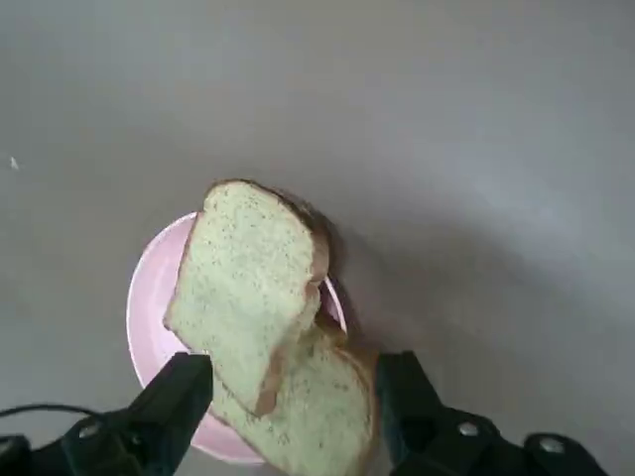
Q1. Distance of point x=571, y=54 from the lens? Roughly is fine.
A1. 23 centimeters

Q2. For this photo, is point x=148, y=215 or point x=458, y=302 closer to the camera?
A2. Point x=458, y=302

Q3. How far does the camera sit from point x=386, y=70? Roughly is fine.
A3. 27 centimeters

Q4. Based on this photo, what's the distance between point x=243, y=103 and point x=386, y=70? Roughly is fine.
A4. 12 centimeters

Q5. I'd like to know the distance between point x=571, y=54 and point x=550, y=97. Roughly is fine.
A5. 3 centimeters

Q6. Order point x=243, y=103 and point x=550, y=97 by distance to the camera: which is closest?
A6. Point x=550, y=97

